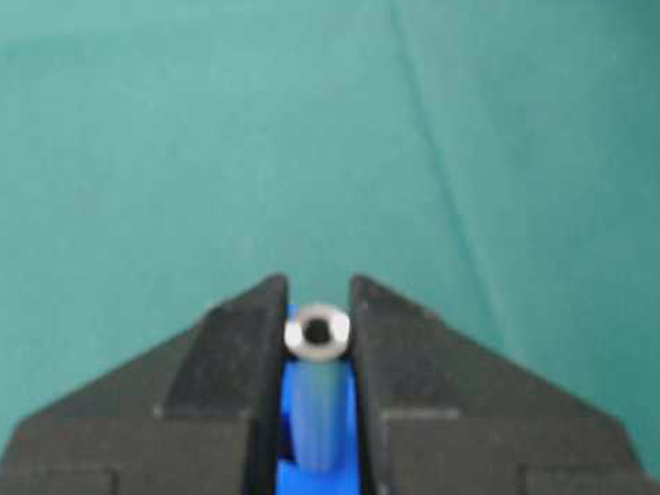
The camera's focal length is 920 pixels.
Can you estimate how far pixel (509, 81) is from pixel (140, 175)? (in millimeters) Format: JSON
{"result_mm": 128}
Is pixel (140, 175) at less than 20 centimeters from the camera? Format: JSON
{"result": false}
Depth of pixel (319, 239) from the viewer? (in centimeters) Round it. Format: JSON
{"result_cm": 28}
